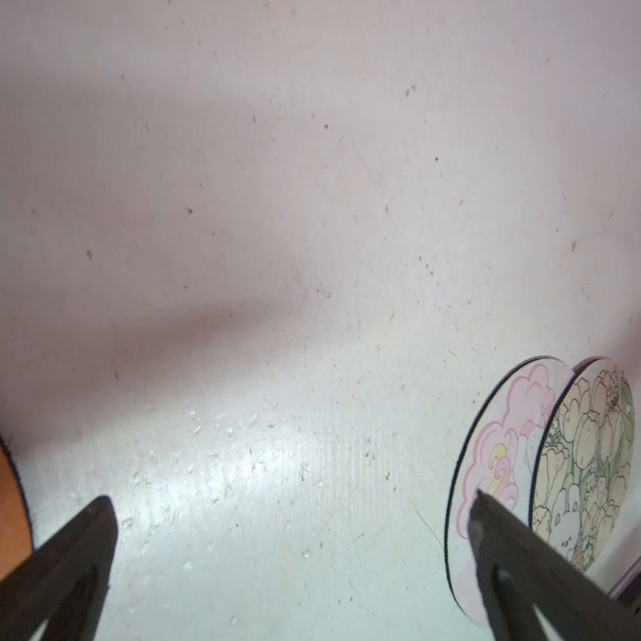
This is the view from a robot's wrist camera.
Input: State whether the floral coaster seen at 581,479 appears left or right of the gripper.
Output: Confirmed: right.
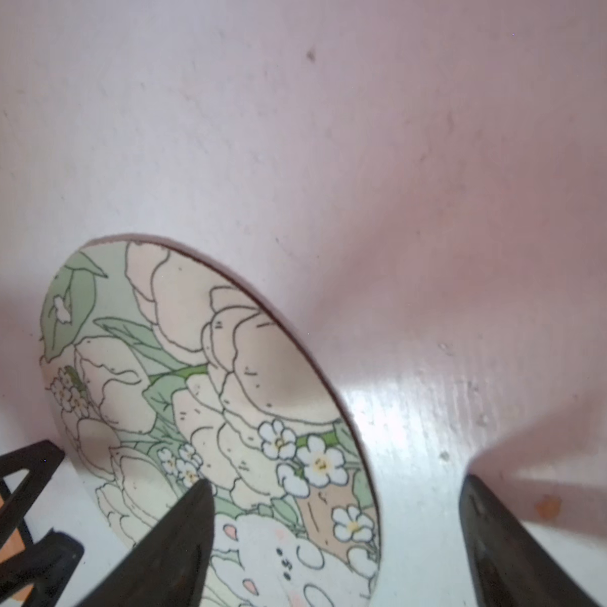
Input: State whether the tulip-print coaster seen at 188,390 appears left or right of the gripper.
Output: Confirmed: left.
